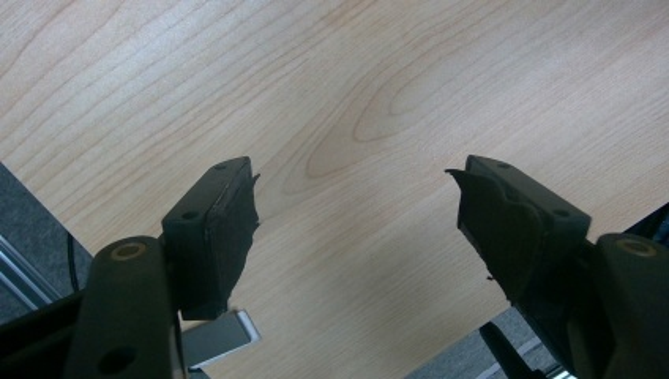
I'd like the distance from the camera to point [647, 101]. (Unit: mm) Roughly is fine.
177 millimetres

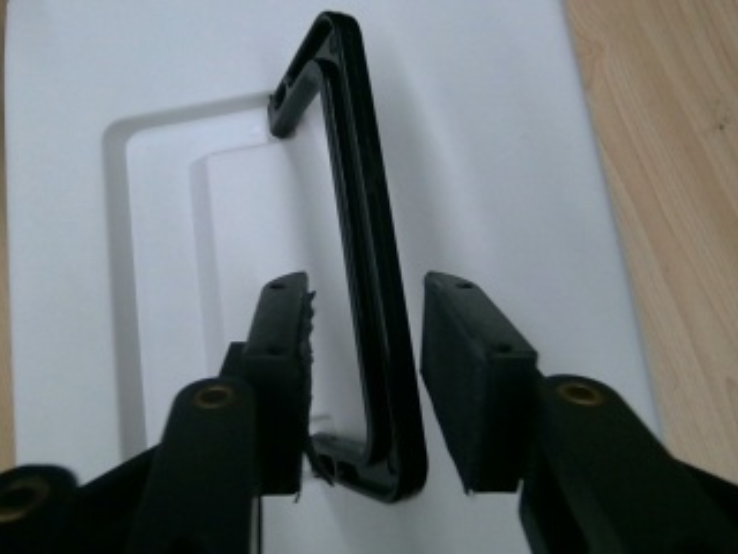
I'd like the distance from the camera to point [556, 199]. (Unit: mm) Roughly is fine.
162 millimetres

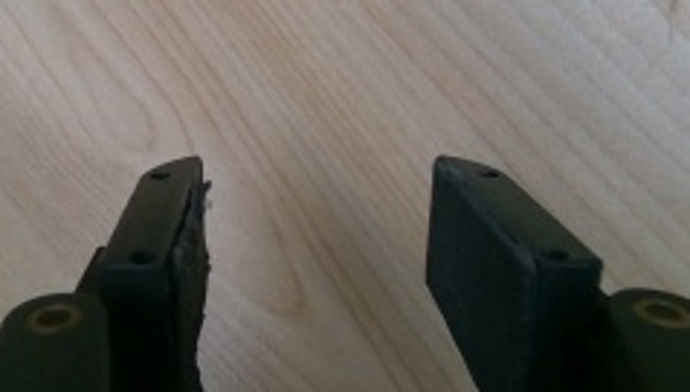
I'd like the distance from the camera to point [53, 251]. (Unit: mm) Roughly is fine.
140 millimetres

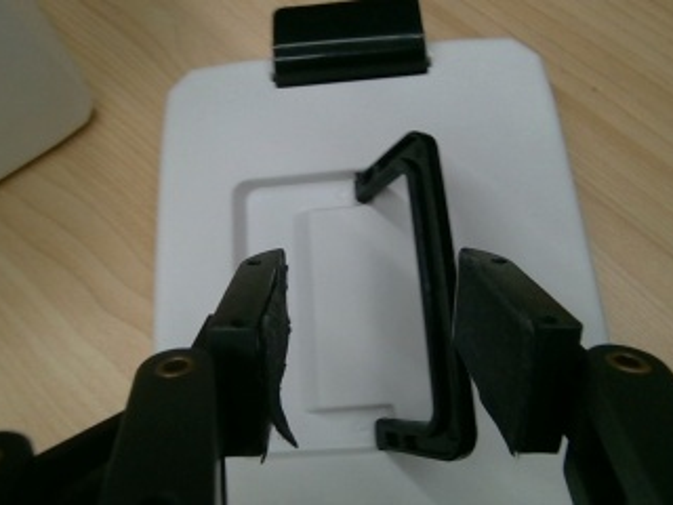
I'd like the distance from the camera to point [556, 320]. (Unit: mm) Roughly is fine.
70 millimetres

